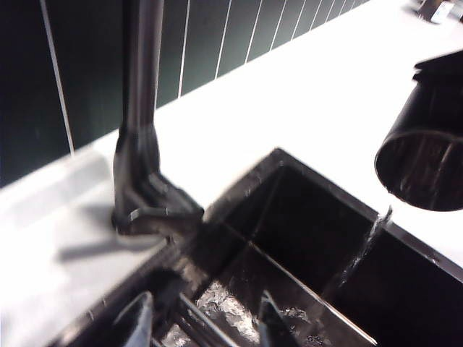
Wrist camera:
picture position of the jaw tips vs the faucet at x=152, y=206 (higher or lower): lower
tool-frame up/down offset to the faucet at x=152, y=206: 3 in down
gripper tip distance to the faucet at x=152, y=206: 8 in
